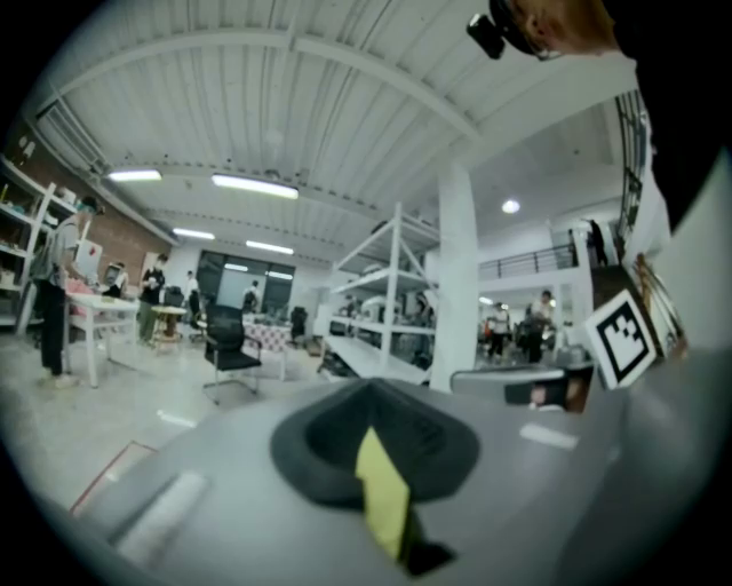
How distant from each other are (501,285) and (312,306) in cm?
705.1

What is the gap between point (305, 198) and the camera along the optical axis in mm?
2322

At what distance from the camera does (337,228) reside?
3586mm

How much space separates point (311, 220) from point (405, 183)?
206.6 centimetres

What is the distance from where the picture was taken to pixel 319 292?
5359 millimetres

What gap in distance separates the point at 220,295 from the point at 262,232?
224.6cm

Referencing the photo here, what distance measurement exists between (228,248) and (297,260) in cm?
218.7

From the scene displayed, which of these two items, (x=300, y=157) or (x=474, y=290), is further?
(x=300, y=157)

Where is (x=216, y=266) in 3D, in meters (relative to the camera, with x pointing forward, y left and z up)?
(4.082, 4.404, 0.804)

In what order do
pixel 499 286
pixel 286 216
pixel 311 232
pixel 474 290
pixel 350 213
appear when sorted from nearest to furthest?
pixel 474 290 < pixel 350 213 < pixel 286 216 < pixel 311 232 < pixel 499 286

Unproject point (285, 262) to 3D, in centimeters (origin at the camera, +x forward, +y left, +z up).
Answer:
(501.6, 253.9, 95.9)

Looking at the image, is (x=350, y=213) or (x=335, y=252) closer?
(x=350, y=213)

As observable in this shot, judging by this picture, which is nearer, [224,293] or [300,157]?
[300,157]

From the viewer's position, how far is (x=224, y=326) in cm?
160.3

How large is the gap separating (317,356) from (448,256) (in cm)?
351.2

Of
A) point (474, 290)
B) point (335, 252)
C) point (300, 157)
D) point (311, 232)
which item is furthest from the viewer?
point (335, 252)

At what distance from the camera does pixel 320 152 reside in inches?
66.75

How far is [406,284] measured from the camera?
159.2cm

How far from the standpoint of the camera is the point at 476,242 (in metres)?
1.30

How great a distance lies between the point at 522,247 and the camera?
492.4 cm

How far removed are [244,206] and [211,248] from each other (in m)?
2.54

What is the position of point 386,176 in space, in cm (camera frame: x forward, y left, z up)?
(203.9, -25.1, 156.1)

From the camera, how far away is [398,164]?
179.6cm
